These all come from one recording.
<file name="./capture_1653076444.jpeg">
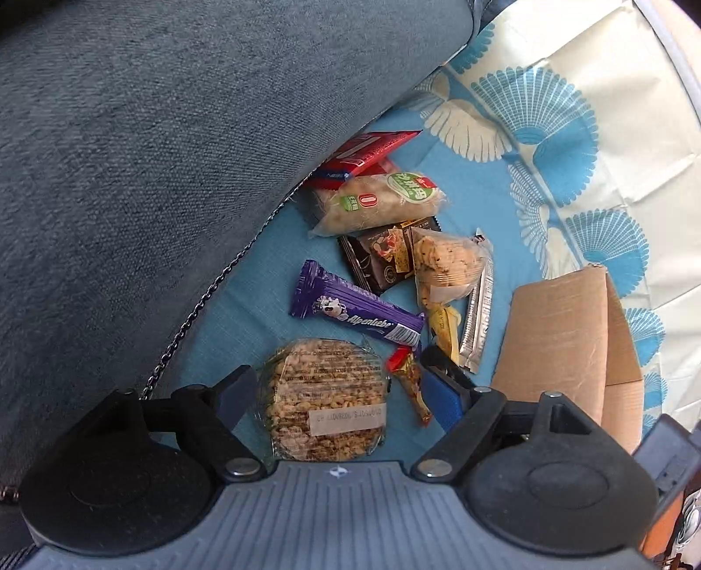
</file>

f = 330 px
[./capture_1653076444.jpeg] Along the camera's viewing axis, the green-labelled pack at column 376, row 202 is 0.24 m out.
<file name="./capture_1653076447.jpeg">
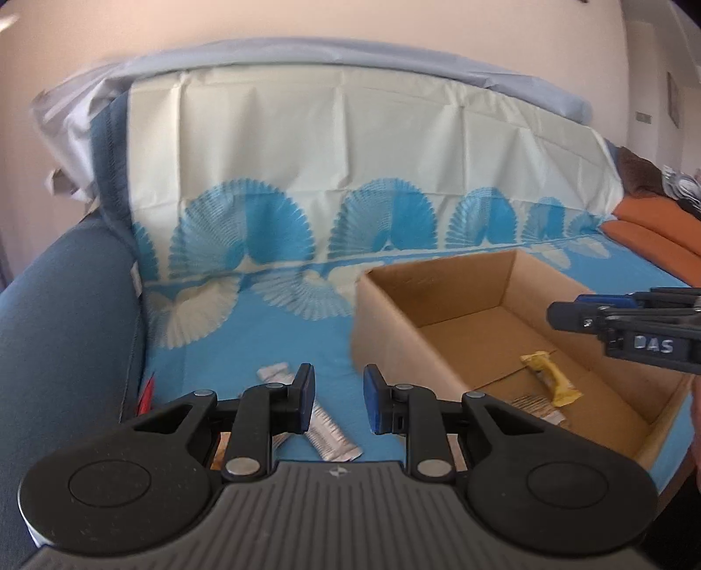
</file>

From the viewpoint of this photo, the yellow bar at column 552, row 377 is 0.31 m away.
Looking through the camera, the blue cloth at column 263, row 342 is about 0.45 m away.
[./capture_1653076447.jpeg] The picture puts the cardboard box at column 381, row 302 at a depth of 0.32 m.
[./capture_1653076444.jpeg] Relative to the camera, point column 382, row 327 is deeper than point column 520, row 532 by 0.20 m.
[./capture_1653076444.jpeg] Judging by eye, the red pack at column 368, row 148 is 0.27 m from the camera.
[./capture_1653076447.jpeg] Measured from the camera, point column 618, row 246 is 0.91 m away.
